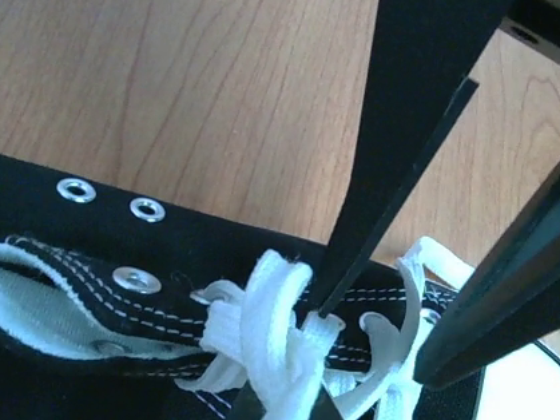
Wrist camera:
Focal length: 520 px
From the lens, the point at [115, 165] is about 17.2 centimetres away.
Seen from the camera, the point at [496, 55] lies at a depth of 26.6 centimetres.
In this image, the depth of the point at [340, 258] is roughly 10.6 centimetres.
Seen from the camera, of the point at [241, 158] and the point at [440, 380] the further one is the point at [241, 158].
From where the picture was taken, the point at [496, 118] is about 24.8 centimetres away.
The distance between the camera and the point at [177, 304] comes out to 10.2 centimetres.
